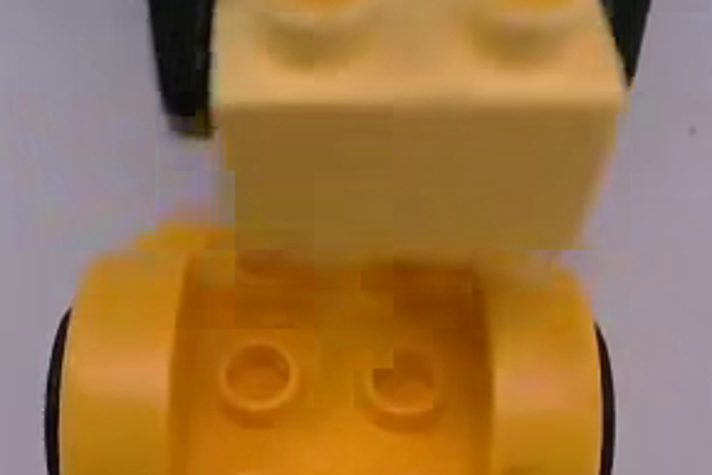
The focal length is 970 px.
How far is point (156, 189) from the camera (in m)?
0.147
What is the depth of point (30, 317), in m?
0.135
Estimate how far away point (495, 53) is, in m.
0.073
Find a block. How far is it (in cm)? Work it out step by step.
Position in the image: (421, 90)
Edge pixels: (213, 50), (614, 50)
Span in pixels = 614 - 213 = 401 px
True span: about 3.0 cm
Distance = focal length * true span / span in pixels = 970 * 3.0 / 401 = 7.3 cm
